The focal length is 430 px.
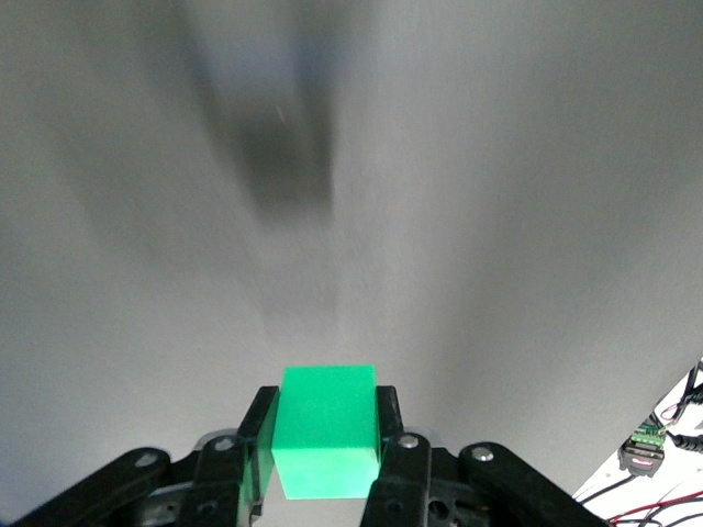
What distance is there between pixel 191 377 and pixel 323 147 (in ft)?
0.623

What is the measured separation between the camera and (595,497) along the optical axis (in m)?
0.501

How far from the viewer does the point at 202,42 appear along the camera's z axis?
15.4 cm

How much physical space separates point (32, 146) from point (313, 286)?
14.1 cm

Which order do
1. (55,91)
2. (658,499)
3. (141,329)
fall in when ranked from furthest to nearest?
1. (658,499)
2. (141,329)
3. (55,91)

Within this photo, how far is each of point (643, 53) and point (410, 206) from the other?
111 mm

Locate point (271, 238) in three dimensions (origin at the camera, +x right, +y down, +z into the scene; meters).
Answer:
(-0.042, -0.015, 0.215)

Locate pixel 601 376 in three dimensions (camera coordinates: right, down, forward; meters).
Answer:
(0.188, 0.082, 0.322)

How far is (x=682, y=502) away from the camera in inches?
20.81

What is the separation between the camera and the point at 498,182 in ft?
0.661

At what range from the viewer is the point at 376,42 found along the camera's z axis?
158 mm

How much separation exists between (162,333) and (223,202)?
0.106 m

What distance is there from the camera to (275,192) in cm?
19.8

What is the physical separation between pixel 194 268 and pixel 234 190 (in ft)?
0.180

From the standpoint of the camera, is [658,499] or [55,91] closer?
[55,91]

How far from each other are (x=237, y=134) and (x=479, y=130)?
10.3 centimetres

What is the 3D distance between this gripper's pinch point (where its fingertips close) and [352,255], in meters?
0.093

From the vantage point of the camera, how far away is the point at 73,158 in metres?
0.180

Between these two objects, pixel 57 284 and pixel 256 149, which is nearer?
pixel 256 149

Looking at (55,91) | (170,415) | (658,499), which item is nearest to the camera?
(55,91)

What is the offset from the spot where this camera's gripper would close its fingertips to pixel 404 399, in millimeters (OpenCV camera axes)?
(48, 38, 161)

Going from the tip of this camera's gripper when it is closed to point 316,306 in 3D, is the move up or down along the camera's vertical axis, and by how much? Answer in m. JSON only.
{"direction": "up", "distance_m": 0.040}

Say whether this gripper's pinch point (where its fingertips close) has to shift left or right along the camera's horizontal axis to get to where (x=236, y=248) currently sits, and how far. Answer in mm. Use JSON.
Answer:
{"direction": "left", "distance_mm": 50}

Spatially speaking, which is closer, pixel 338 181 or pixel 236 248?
pixel 338 181

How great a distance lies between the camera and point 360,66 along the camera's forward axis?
16.3 cm

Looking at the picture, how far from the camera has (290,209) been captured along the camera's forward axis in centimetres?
20.4

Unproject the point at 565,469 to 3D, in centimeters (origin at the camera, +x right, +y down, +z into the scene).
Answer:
(21.8, 20.9, 43.8)
